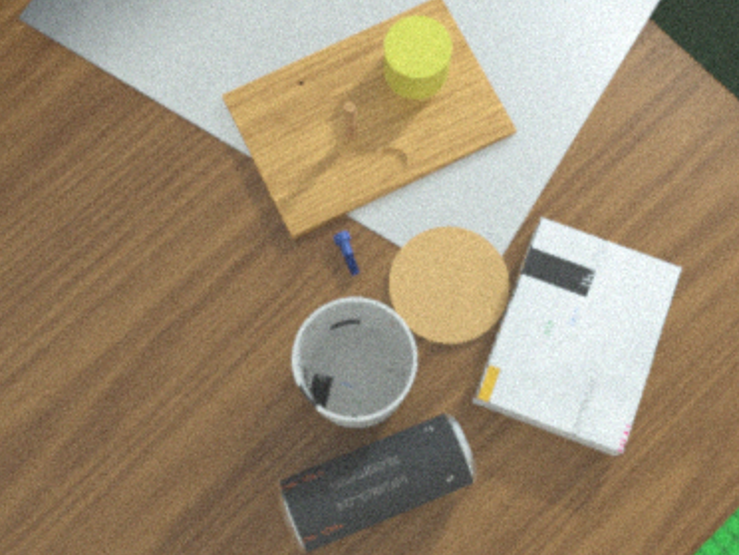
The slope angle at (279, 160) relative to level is 0 deg.
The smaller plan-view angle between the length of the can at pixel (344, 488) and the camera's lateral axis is 22 deg.
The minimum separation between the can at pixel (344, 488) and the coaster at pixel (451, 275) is 2.3 inches.
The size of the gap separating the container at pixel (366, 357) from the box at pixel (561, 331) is 1.9 inches.
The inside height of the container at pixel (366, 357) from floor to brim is 2.9 inches.
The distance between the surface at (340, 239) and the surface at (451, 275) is 3.5 inches.
